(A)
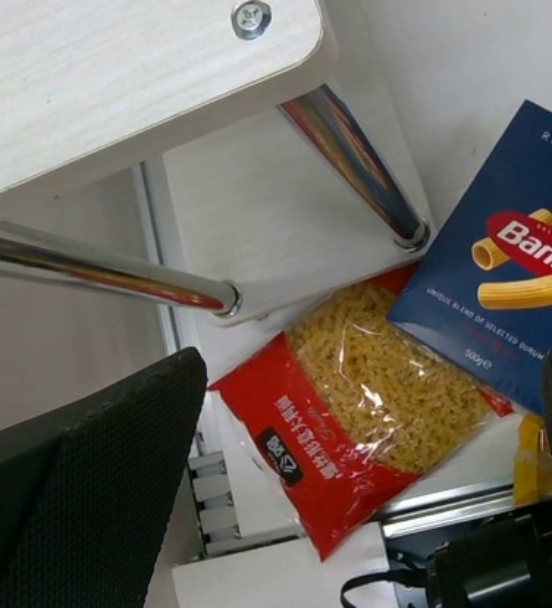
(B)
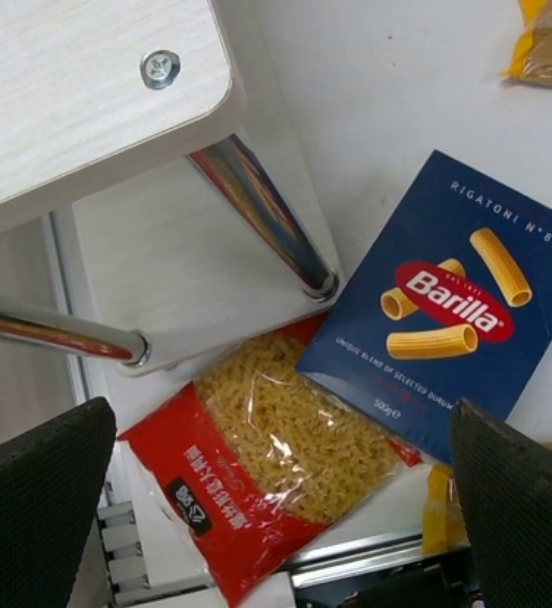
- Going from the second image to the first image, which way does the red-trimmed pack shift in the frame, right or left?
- Right.
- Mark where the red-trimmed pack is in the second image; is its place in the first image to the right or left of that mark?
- Right.
